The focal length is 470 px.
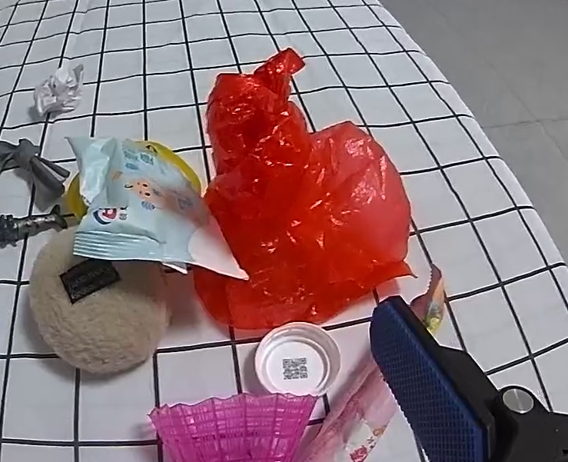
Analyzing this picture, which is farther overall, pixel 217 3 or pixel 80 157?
pixel 217 3

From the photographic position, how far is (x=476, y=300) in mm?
248

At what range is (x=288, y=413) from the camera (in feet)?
0.556

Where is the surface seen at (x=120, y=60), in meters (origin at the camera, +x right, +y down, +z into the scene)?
(-0.138, -0.147, 0.369)

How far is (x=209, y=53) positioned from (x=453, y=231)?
24.7 centimetres

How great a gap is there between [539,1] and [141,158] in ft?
6.353

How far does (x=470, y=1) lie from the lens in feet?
4.768

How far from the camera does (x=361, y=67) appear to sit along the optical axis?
1.230ft

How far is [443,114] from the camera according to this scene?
0.344 metres

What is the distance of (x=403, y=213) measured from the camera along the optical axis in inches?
8.59

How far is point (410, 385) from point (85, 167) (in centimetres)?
18.4

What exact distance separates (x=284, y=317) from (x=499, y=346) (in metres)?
0.120

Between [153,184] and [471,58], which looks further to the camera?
[471,58]

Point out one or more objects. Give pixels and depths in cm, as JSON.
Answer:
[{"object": "light blue snack packet", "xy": [137, 212], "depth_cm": 18.3}, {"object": "pink wrapper", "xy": [344, 452], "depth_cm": 17.3}, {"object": "grey bow", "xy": [24, 162], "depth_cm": 27.2}, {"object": "pink shuttlecock", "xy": [236, 459], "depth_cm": 16.5}, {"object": "crumpled paper ball", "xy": [59, 91], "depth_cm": 30.4}, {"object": "white lid", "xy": [297, 360], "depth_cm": 22.5}]

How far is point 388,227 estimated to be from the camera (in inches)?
8.44

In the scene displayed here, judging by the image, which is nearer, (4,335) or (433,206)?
(4,335)

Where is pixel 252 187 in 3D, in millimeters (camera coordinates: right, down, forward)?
(-12, -17, 186)

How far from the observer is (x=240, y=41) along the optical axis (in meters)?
0.390
